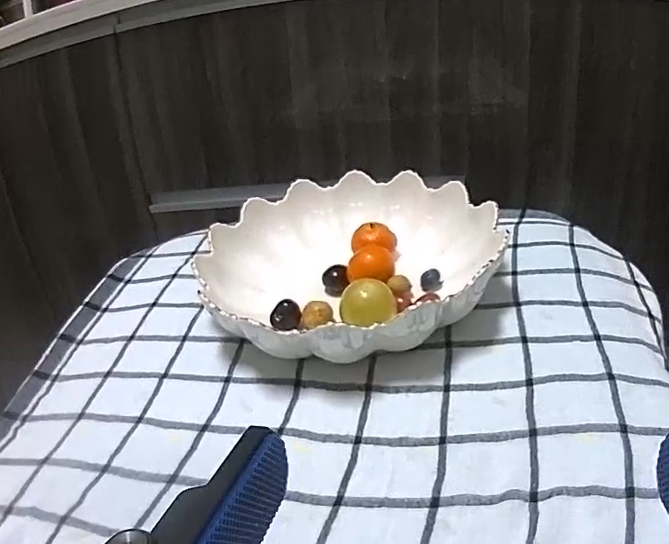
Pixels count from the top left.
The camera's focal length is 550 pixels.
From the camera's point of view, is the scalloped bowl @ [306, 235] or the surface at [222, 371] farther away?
scalloped bowl @ [306, 235]
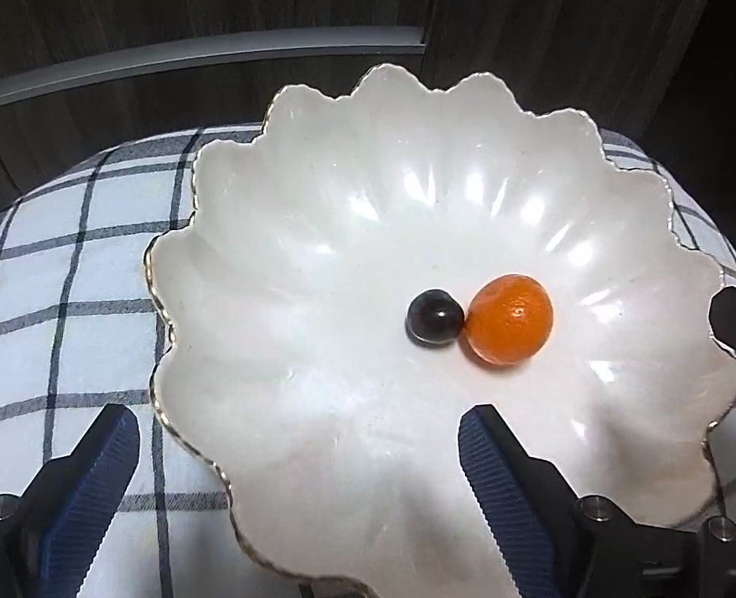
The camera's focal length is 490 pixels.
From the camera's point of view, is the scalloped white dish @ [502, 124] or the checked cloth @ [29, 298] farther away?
scalloped white dish
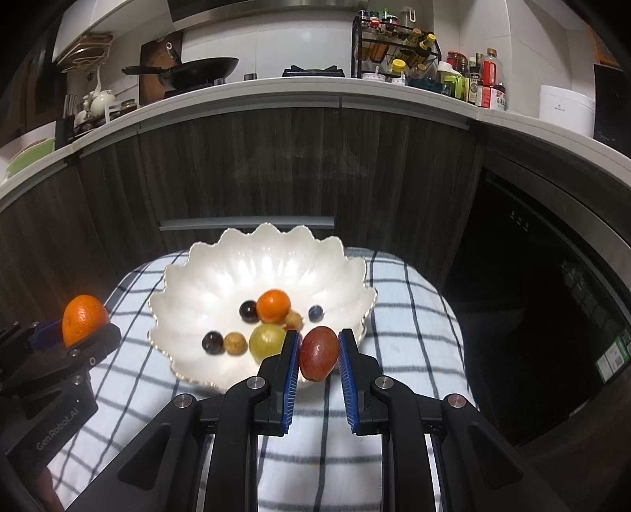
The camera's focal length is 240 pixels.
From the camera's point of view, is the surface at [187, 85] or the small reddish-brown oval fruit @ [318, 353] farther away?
surface at [187, 85]
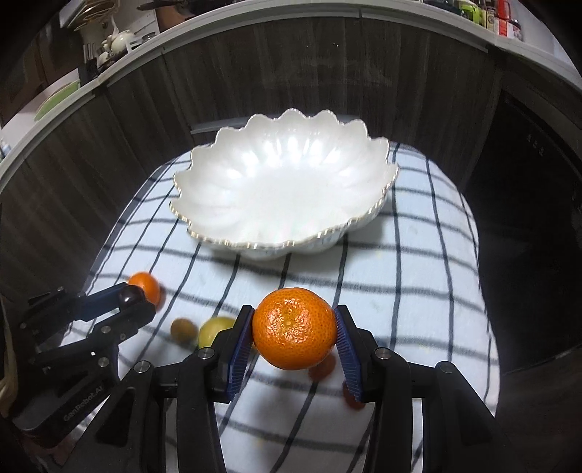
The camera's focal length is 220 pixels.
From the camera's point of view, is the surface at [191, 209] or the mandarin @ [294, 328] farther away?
surface at [191, 209]
